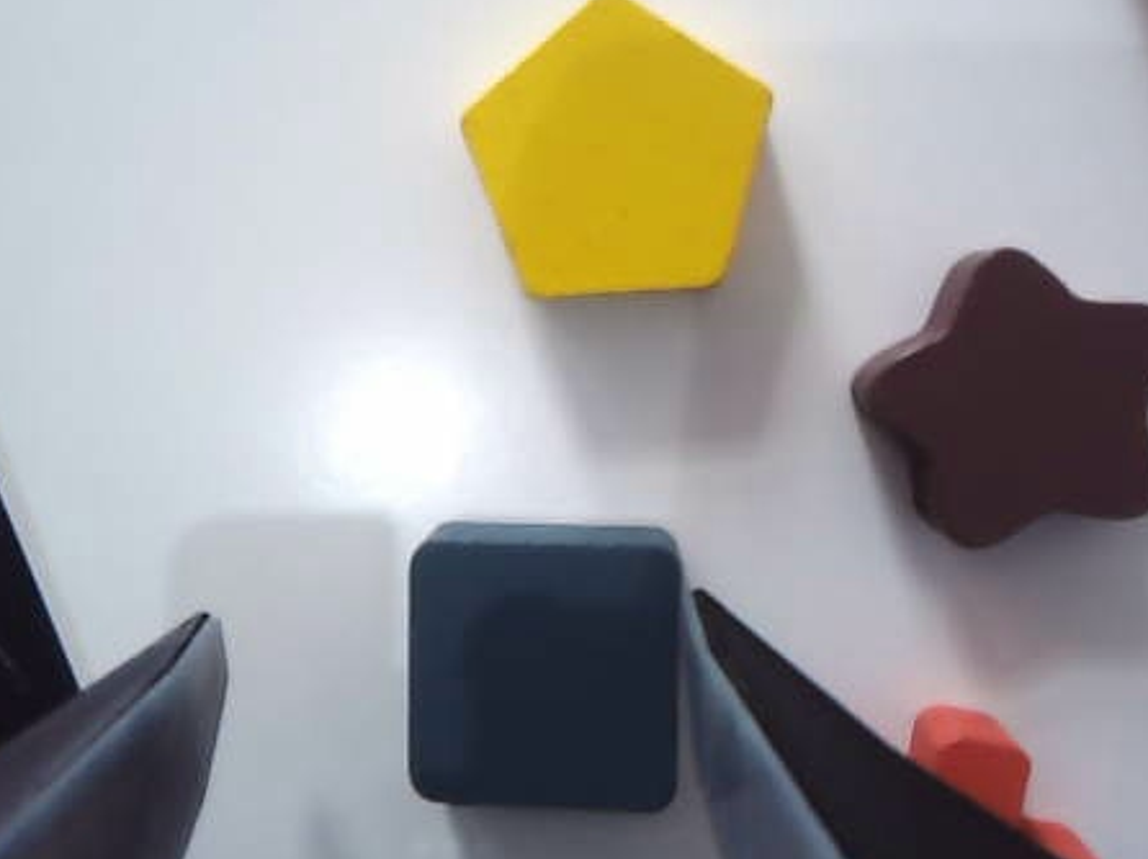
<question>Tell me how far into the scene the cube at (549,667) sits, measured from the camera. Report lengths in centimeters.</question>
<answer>Around 13.9 cm</answer>
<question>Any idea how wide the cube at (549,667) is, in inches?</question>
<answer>Around 1.3 in</answer>
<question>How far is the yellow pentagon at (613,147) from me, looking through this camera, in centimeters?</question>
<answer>Around 13.3 cm</answer>
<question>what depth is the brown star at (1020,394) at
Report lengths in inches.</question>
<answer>Around 5.2 in</answer>
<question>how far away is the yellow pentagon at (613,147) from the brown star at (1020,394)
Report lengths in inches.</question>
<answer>Around 2.1 in</answer>
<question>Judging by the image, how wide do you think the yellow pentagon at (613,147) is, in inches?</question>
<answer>Around 1.3 in</answer>
